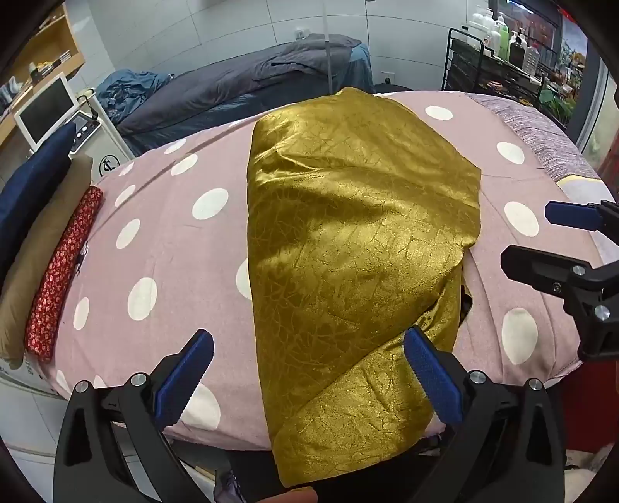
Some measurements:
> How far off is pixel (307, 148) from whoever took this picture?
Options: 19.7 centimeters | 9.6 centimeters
19.7 centimeters
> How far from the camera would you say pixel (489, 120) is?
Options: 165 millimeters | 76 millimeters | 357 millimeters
357 millimeters
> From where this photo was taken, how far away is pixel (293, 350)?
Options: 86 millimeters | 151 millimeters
151 millimeters
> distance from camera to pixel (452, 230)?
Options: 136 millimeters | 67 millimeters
136 millimeters
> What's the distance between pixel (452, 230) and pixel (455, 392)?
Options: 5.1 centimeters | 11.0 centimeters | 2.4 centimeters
11.0 centimeters
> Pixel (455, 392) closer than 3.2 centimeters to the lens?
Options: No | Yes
No
